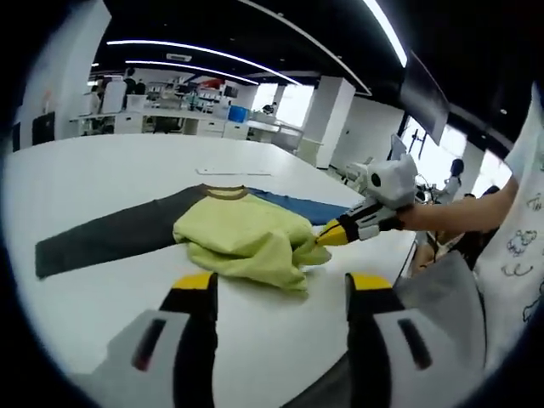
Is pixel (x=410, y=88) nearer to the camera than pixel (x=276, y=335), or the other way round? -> pixel (x=276, y=335)
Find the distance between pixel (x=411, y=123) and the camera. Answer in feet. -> 11.6
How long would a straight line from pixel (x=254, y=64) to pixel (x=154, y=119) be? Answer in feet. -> 11.9
